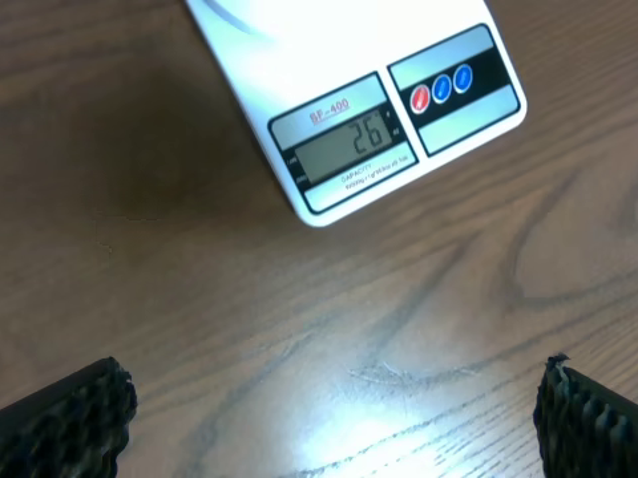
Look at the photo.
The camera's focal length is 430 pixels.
1. The display width?
20 millimetres
2. Tell me how long the display is, end to end.
51 millimetres
3. Depth estimate for the scale, please.
234 millimetres
4. Kindly provide the distance between the scale located at (375, 84) and the display located at (344, 145).
38 millimetres
